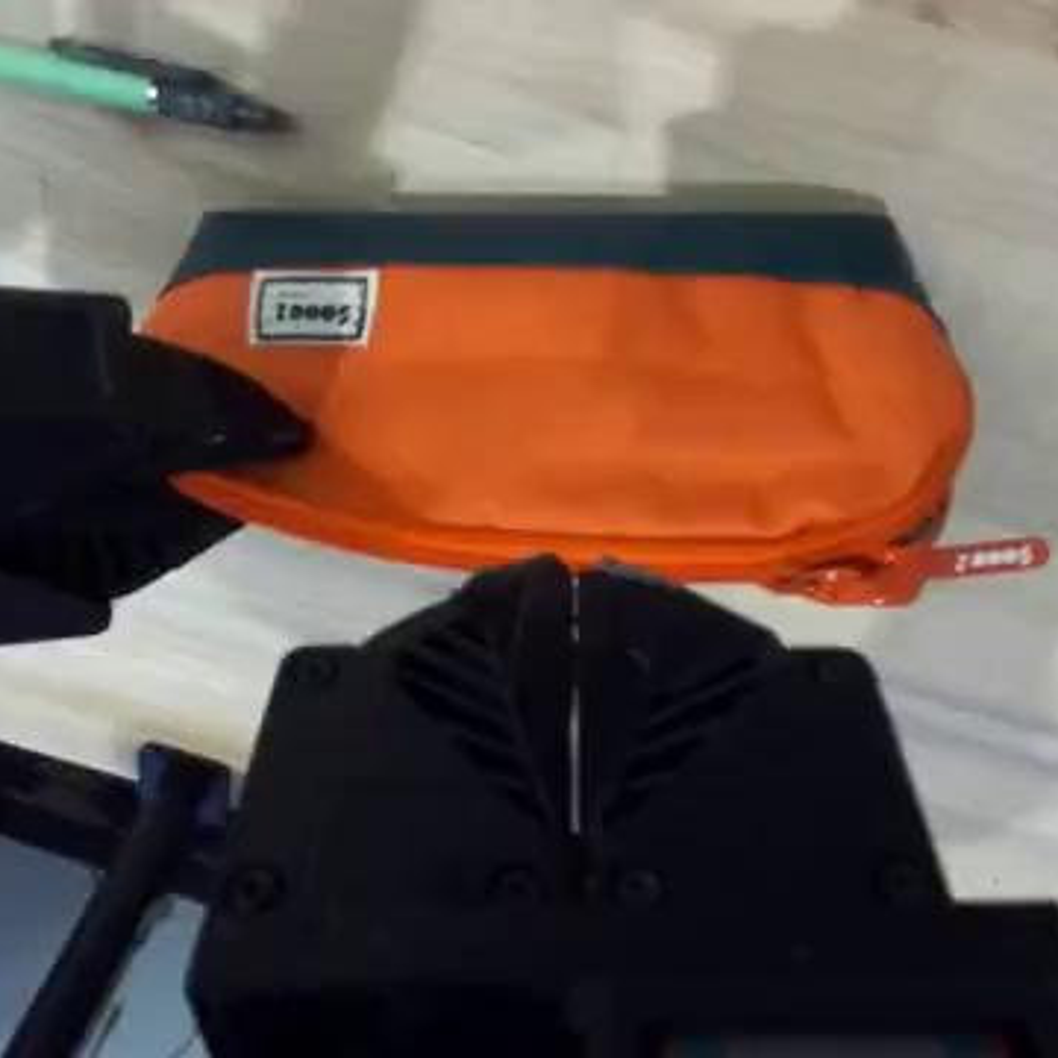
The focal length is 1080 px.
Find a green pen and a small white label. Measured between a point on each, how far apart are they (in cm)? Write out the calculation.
Green pen: pixel (80, 72), depth ≈ 29.8 cm
Small white label: pixel (310, 307), depth ≈ 28.9 cm
Offset in the image plane ≈ 9.4 cm
Depth offset = 29.8 - 28.9 = 0.9 cm
Total distance = sqrt(offset in the image plane^2 + depth offset^2) = sqrt(9.4^2 + 0.9^2) = 9.4 cm
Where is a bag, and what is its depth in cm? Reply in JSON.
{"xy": [650, 392], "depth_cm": 26.4}
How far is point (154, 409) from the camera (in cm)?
23.4
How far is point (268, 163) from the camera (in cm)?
31.3
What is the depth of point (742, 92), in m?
0.275
